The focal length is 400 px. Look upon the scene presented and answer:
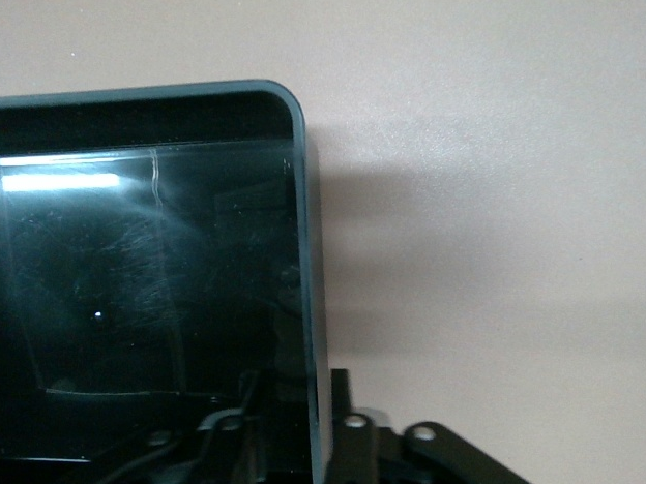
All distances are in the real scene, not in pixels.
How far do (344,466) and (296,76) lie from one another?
20.0 centimetres

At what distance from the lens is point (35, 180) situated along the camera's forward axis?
238 millimetres

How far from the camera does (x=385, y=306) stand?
242 millimetres

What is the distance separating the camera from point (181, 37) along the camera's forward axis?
0.759 ft

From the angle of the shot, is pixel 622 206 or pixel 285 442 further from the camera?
pixel 285 442

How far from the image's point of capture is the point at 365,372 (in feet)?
0.824

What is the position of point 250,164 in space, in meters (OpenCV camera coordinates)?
(-0.041, -0.043, 0.225)

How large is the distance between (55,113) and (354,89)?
5.67 inches

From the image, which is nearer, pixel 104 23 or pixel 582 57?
pixel 582 57

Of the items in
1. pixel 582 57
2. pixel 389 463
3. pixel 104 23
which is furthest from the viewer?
pixel 104 23

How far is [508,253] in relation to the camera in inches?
8.97

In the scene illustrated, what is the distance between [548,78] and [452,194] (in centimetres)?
7.8

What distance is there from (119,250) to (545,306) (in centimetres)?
25.4

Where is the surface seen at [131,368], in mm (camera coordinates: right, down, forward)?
(-121, 81, 254)

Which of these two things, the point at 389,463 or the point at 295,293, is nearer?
the point at 389,463

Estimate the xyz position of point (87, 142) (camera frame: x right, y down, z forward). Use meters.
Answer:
(-0.124, -0.053, 0.212)

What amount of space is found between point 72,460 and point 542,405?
30.6 centimetres

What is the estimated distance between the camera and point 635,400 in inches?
9.16

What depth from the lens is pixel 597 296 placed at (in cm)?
22.5

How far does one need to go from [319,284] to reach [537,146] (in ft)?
0.469

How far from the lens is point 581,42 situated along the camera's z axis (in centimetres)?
20.6

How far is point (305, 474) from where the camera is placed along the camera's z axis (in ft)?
0.800

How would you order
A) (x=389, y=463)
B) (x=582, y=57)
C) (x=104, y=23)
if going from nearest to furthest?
(x=389, y=463)
(x=582, y=57)
(x=104, y=23)
